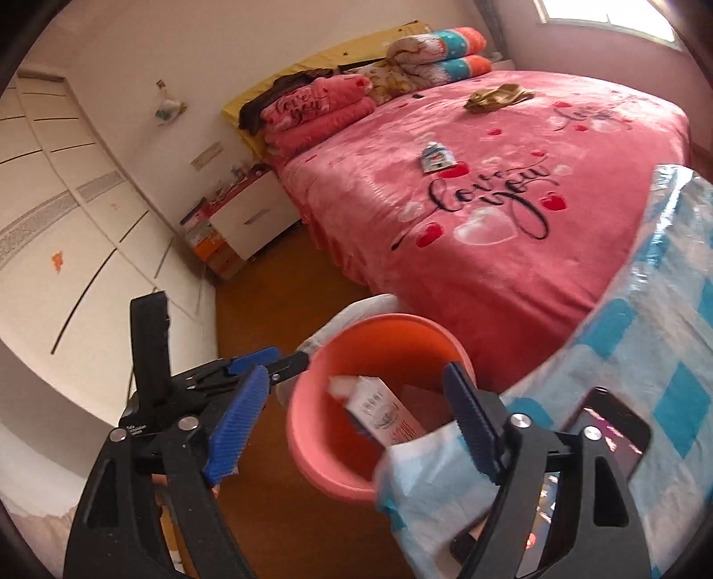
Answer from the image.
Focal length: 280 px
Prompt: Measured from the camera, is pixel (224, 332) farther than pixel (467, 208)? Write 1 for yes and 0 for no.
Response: 1

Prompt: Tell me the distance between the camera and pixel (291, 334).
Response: 1.21 meters.

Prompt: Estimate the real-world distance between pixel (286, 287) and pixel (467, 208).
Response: 1.16 meters.

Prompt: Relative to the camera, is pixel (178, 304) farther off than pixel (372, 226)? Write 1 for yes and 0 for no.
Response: 1

